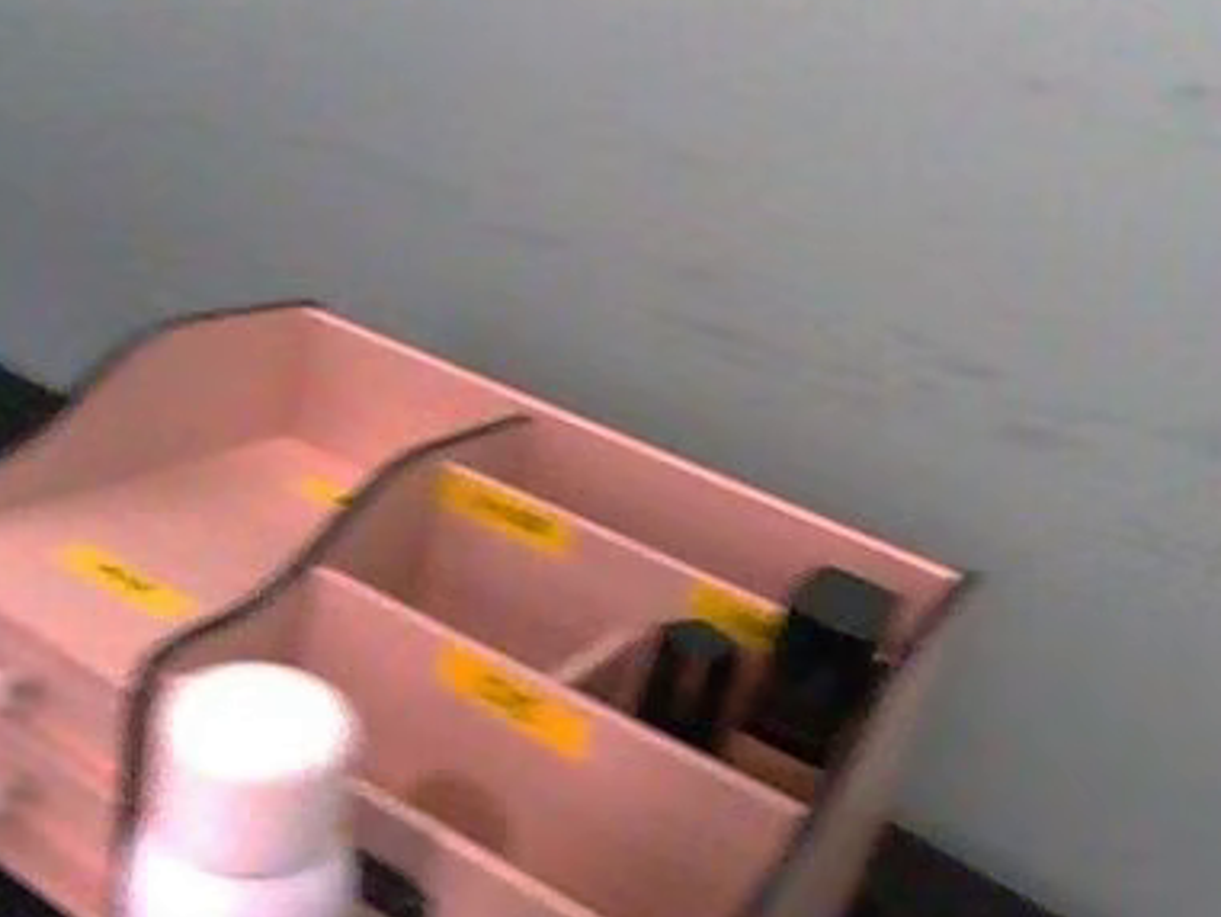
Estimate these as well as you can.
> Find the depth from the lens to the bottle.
0.227 m.
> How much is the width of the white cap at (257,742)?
0.034 m.
